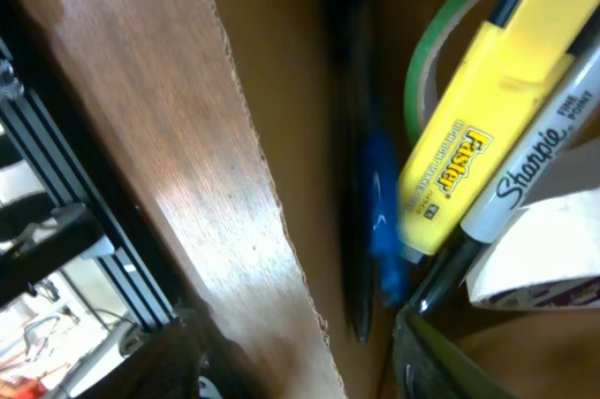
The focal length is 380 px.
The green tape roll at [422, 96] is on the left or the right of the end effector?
Right
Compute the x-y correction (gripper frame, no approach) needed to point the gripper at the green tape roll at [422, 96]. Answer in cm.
Right: 4.0 cm and up: 4.8 cm
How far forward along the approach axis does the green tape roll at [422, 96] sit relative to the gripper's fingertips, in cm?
5.4 cm
